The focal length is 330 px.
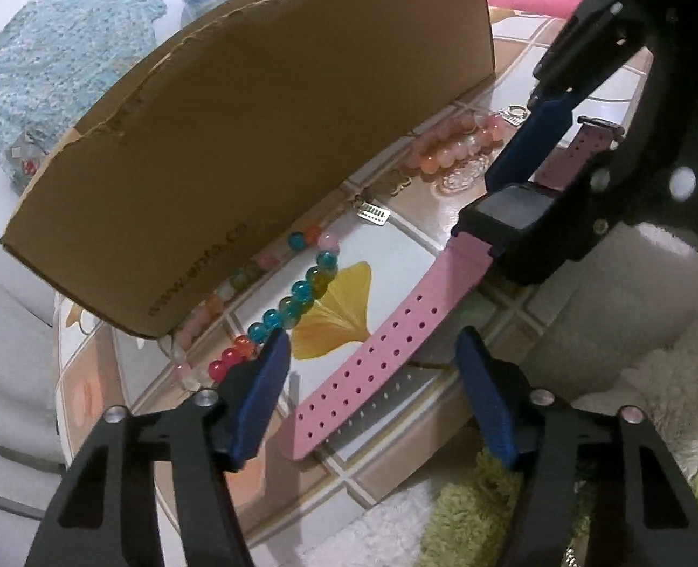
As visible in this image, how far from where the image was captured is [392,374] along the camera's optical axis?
0.107 meters

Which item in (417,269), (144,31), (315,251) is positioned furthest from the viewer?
(144,31)

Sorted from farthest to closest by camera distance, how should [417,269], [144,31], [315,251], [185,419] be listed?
[144,31] > [315,251] > [417,269] > [185,419]

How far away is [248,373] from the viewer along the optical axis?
9.1 centimetres

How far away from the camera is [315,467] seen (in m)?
0.104

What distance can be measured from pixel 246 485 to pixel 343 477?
4.1 cm

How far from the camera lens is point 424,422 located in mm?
100

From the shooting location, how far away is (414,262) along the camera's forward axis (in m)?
0.128

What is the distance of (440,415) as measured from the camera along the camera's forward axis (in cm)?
9.9

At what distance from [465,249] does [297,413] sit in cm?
8.6

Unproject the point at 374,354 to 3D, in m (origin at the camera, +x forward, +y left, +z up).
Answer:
(0.113, -0.009, -0.025)

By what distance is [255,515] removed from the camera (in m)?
0.100

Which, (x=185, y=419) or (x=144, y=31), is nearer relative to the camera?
(x=185, y=419)

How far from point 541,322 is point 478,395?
1.60 inches

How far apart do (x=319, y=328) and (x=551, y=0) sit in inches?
13.17

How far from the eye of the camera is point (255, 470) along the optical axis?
0.360 ft

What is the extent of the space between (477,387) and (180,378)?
13.1 centimetres

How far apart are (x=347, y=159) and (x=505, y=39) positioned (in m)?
0.165

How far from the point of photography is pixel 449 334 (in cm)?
11.1

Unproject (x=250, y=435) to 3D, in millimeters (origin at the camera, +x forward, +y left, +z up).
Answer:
(75, 25, -39)

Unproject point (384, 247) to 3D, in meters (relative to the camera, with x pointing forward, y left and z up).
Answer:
(0.137, -0.015, 0.015)

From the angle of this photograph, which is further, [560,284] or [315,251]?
[315,251]

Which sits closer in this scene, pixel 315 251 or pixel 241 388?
pixel 241 388
